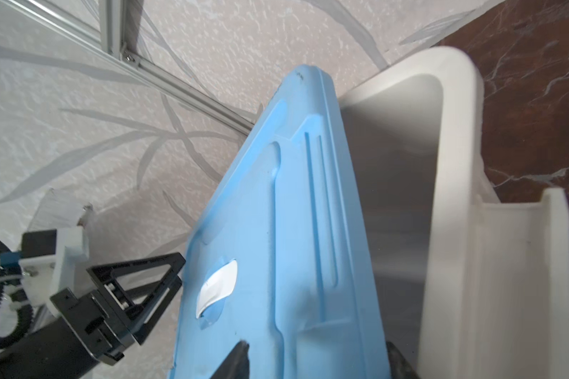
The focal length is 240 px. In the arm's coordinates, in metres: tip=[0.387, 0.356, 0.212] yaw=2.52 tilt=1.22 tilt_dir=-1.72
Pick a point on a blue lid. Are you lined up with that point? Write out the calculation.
Blue lid: pixel (280, 221)
Where the gripper would land, going straight down: (308, 352)
Gap right in the picture ≈ -0.025 m
Gap up in the picture ≈ 0.066 m
Picture right, in the arm's axes = (cos(yaw), sin(yaw)) = (cos(2.52), sin(2.52)) = (-0.813, 0.582)
Picture up, in the arm's axes = (-sin(yaw), cos(yaw)) = (-0.582, -0.813)
Move = gap right × picture right + gap up × picture up = -0.025 × (-0.813, 0.582) + 0.066 × (-0.582, -0.813) = (-0.018, -0.068) m
New position = tip + move = (0.387, 0.356) + (-0.018, -0.068) = (0.369, 0.288) m
Distance to move = √((-0.018)² + (-0.068)²) = 0.070 m
Lined up (within 0.02 m)? 0.070 ≥ 0.02, so no
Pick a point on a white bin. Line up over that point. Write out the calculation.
White bin: pixel (428, 87)
Where the gripper would land, going straight down: (308, 352)
Gap right in the picture ≈ 0.063 m
Gap up in the picture ≈ 0.111 m
Picture right, in the arm's axes = (cos(yaw), sin(yaw)) = (cos(2.52), sin(2.52)) = (-0.813, 0.582)
Picture up, in the arm's axes = (-sin(yaw), cos(yaw)) = (-0.582, -0.813)
Move = gap right × picture right + gap up × picture up = 0.063 × (-0.813, 0.582) + 0.111 × (-0.582, -0.813) = (-0.116, -0.054) m
New position = tip + move = (0.387, 0.356) + (-0.116, -0.054) = (0.271, 0.302) m
Distance to move = √((-0.116)² + (-0.054)²) = 0.128 m
Lined up before moving (within 0.02 m)? 0.128 ≥ 0.02, so no
